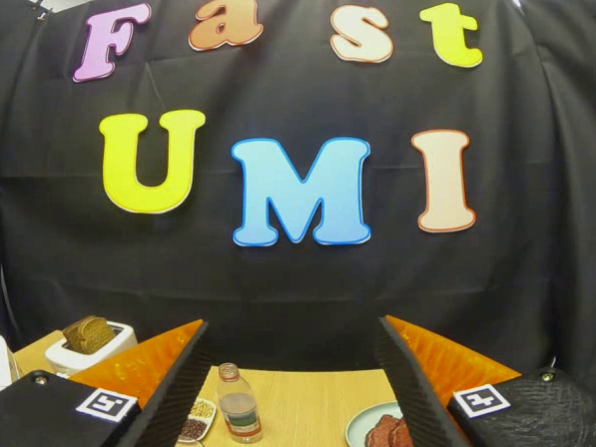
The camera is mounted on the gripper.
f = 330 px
Q1. what is distance between the spot at (248,258) and the spot at (539,225)
A) 83.4 cm B) 384.7 cm C) 38.9 cm D) 179.2 cm
A1. A

Q2. Would you say the spot at (248,258) lies more than 40 cm from where the camera is?
A) No B) Yes
A2. B

Q3. Give the 3D distance separating the spot at (541,117) and the spot at (523,360).
A) 25.2 cm B) 160.0 cm C) 46.7 cm D) 86.5 cm
A3. D

Q4. From the camera's viewpoint, is the spot at (541,117) closer in than the spot at (246,397)?
A) No B) Yes
A4. A

Q5. Measure the straight-line distance from the spot at (269,145) to the spot at (246,397).
A) 38.7 cm B) 109.8 cm C) 65.2 cm
A5. C

Q6. Please report the distance between the lens and the spot at (336,88).
A) 80.6 cm B) 124.6 cm
A6. A

Q7. Depth estimate for the spot at (523,360), please.
A) 73.7 cm B) 115.7 cm C) 46.9 cm D) 29.9 cm
A7. A

